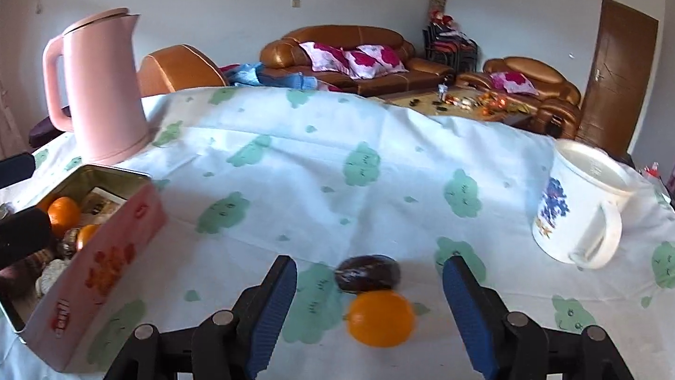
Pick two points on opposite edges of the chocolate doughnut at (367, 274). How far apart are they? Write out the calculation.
Actual size ≈ 4.4 cm
Opposite edges: (334, 278), (400, 269)
Apparent size = √((400 − 334)² + (278 − 269)²) = 67 px
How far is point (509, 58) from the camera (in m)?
3.18
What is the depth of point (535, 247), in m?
0.25
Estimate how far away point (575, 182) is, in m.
0.20
